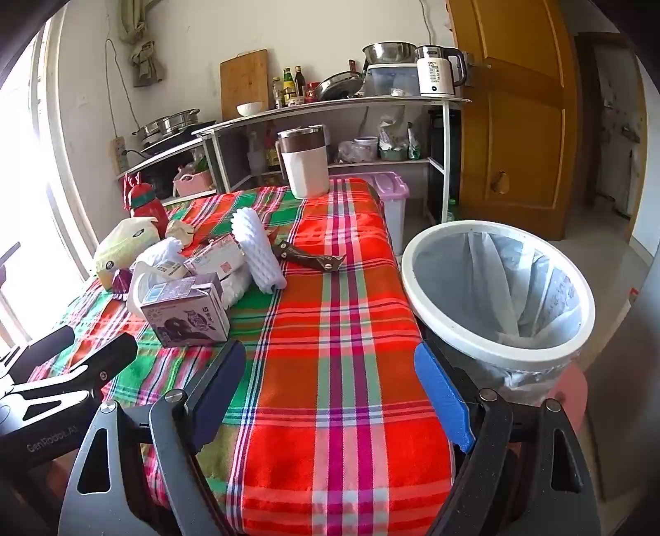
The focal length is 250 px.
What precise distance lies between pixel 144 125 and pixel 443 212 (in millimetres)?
1893

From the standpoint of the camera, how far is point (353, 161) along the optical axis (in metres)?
1.192

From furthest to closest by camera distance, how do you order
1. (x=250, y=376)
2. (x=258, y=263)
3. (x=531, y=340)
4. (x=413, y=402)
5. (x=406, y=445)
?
(x=531, y=340) → (x=258, y=263) → (x=250, y=376) → (x=413, y=402) → (x=406, y=445)

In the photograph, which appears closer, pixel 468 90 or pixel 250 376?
pixel 250 376

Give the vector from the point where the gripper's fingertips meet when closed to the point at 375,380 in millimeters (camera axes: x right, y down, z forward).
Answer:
(32, 34, 34)

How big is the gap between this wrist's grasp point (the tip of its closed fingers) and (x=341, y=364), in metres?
0.057

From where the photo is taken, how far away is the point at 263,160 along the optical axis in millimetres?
1251

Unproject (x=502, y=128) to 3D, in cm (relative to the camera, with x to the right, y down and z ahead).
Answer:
(82.4, -70.3, 83.1)

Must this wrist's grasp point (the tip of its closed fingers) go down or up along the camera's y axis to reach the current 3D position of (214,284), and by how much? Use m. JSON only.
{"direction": "up", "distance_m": 0.031}

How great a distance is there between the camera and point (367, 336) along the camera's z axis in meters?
0.196

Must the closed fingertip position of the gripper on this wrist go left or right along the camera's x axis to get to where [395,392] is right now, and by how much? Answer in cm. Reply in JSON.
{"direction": "right", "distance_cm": 4.4}

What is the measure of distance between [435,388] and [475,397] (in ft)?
0.068

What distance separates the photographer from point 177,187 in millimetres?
1057

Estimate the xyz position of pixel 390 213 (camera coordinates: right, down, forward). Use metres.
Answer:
(0.257, -0.265, 1.004)

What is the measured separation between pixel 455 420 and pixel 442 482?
0.078 meters

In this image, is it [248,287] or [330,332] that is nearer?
[330,332]

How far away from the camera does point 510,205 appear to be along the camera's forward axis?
3.437 ft

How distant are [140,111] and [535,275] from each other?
2045mm

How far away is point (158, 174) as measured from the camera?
1134 millimetres

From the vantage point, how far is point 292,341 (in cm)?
20.0

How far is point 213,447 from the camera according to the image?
0.129 m

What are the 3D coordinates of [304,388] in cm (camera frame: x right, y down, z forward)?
(-1.6, 7.7, 16.5)

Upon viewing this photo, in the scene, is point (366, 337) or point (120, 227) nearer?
point (366, 337)

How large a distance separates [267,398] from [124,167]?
1.626 m

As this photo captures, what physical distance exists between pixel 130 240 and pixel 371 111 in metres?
1.329

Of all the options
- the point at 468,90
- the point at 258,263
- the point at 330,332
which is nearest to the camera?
the point at 330,332

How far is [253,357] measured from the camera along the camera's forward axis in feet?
0.625
